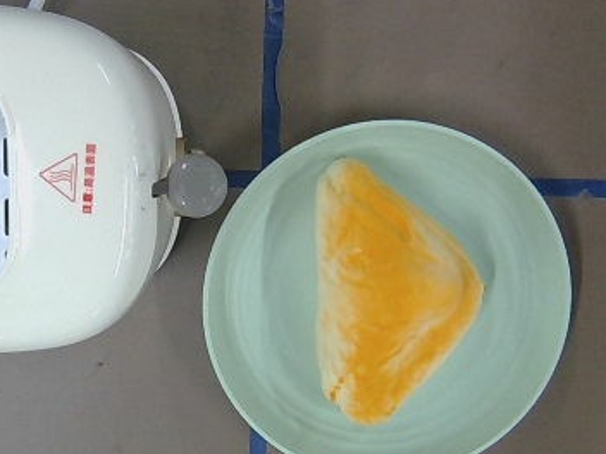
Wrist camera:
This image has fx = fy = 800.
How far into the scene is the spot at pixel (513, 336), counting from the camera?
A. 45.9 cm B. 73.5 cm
A
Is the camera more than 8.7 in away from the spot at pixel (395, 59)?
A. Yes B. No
A
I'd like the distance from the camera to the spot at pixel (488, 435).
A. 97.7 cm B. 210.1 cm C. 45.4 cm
C
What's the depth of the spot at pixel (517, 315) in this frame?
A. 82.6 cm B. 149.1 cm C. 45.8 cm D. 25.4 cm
C
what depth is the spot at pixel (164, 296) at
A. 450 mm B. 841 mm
A
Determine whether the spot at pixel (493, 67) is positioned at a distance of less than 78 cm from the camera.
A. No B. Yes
B
